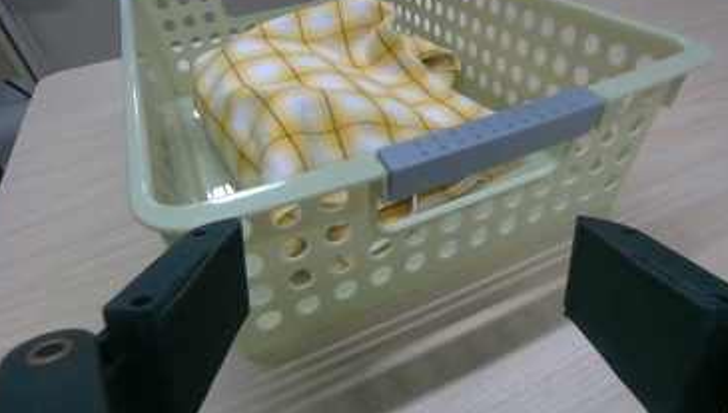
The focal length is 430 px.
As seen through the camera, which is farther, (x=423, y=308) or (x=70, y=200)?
(x=70, y=200)

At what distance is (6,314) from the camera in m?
0.196

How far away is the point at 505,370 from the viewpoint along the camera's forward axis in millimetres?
158

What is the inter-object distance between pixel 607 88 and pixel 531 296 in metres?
0.087

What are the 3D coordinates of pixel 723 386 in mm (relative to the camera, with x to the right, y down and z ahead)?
(55, 27, 64)

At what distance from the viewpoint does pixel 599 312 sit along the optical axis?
86mm

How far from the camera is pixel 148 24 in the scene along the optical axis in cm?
32.1

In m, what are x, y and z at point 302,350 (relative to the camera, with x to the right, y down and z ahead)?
(-0.024, 0.057, 0.171)

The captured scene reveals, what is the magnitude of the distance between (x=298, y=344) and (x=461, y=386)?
0.065 meters

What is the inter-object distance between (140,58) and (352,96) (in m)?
0.105

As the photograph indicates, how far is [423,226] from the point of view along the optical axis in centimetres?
15.9

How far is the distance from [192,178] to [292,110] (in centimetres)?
7.1

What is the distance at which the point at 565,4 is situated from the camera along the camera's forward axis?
214 mm

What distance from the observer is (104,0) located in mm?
1322

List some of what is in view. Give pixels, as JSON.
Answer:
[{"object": "basket", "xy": [148, 98]}]

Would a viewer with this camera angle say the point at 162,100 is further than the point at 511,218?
Yes

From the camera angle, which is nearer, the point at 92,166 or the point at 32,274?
the point at 32,274

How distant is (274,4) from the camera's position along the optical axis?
1548 mm
